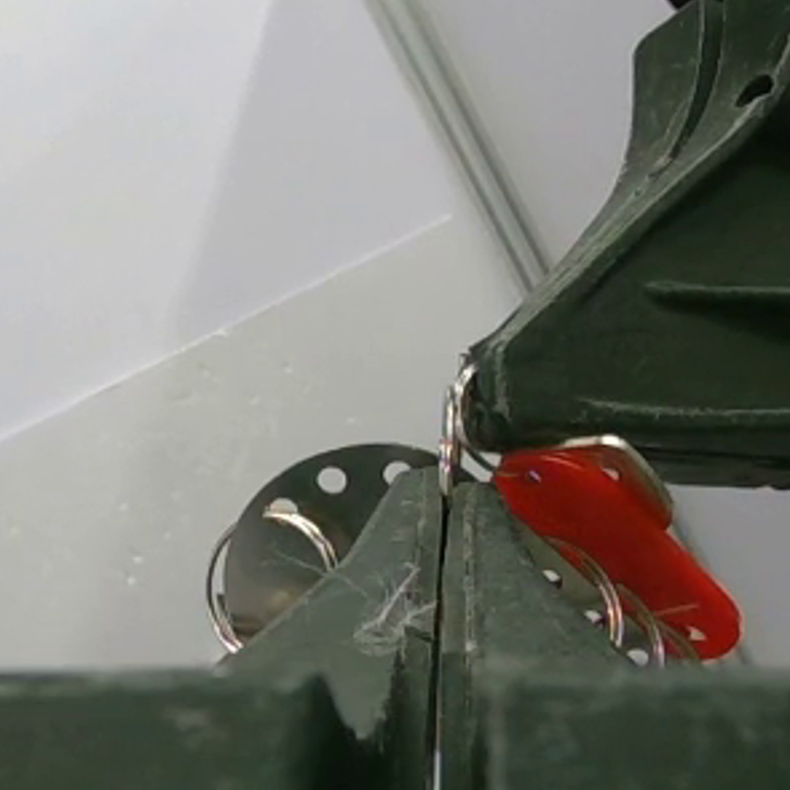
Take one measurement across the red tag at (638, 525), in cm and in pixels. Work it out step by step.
True size ≈ 1.2 cm
Edges: (606, 569), (659, 498)
Size in the image = √((659 − 606)² + (569 − 498)²) = 89 px
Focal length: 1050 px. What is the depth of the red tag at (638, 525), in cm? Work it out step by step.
Depth = focal length × true size / size in the image = 1050 × 1.2 / 89 = 14.2 cm
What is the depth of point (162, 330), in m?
0.749
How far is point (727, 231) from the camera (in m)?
0.174
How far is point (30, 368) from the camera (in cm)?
69.0
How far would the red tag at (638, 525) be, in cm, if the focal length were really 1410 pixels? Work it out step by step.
Depth = focal length × true size / size in the image = 1410 × 1.2 / 89 = 19.0 cm
